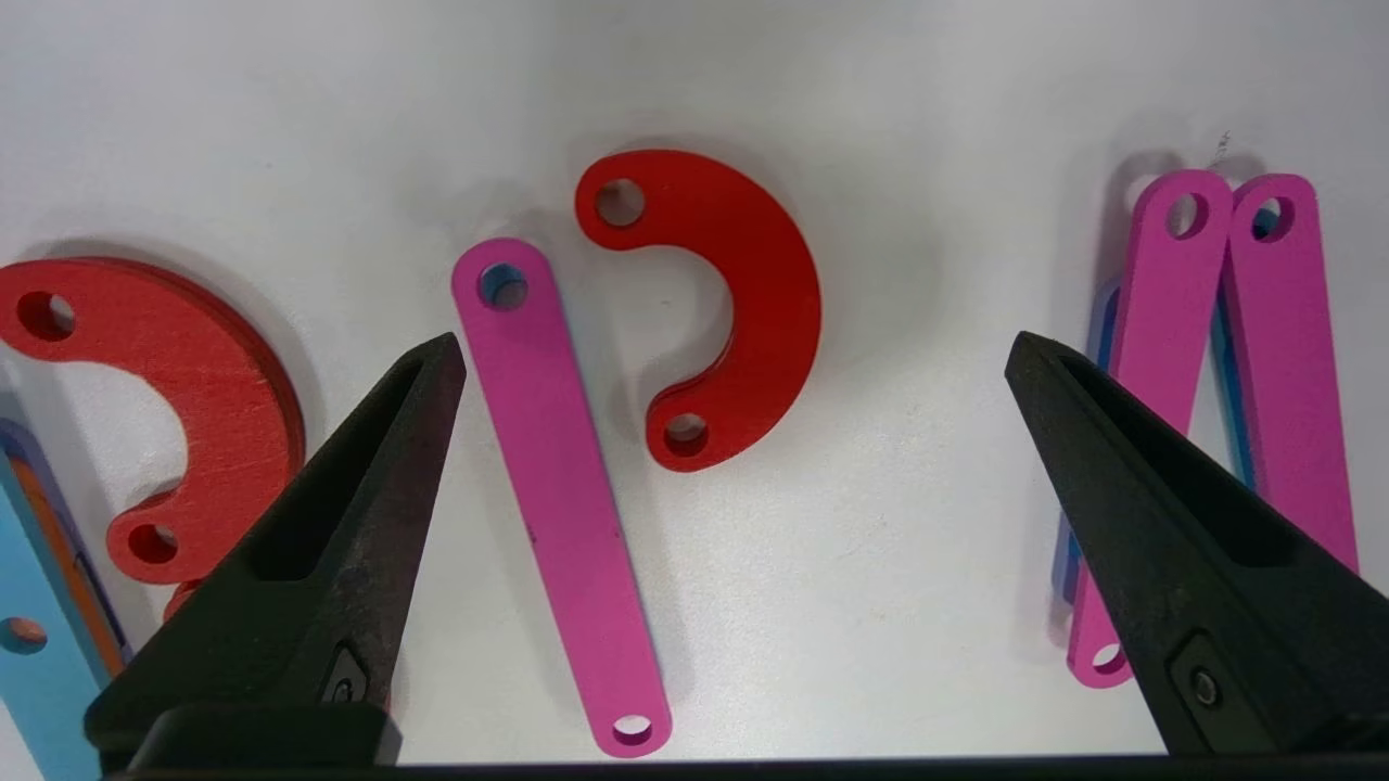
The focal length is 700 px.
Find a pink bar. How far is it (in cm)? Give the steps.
Position in the image: (559, 489)
Opposite edges: (520, 511), (610, 485)
Apparent span = √((610 - 520)² + (511 - 485)²) = 94 px
Real span ≈ 2.0 cm
Distance = focal length · real span / apparent span = 700 · 2.0 / 94 = 14.9 cm
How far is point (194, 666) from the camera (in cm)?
6.4
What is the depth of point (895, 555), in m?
0.18
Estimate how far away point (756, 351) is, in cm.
14.9
